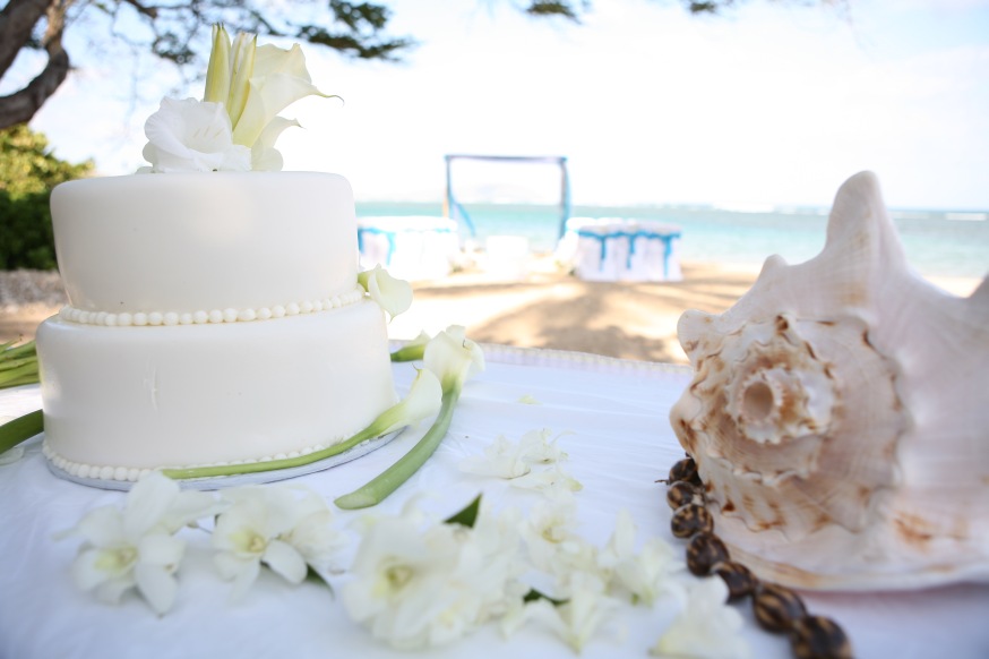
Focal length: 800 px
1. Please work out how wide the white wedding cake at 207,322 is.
9.1in wide.
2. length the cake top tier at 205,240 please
It comes to about 8.3in.
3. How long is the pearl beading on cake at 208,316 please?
I make the pearl beading on cake at 208,316 about 8.4in.
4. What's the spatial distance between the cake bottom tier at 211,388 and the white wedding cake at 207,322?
I'd say 1.8in.
